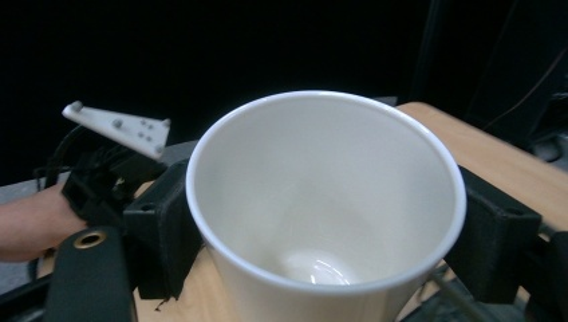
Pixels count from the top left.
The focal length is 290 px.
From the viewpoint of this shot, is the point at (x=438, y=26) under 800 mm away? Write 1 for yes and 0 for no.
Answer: 0
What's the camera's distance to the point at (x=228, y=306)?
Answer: 256 mm.
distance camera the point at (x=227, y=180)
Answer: 90 mm.
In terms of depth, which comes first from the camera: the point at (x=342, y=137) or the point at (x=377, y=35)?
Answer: The point at (x=342, y=137).
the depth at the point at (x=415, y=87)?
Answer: 1355 mm.
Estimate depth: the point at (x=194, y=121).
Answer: 1079 mm.
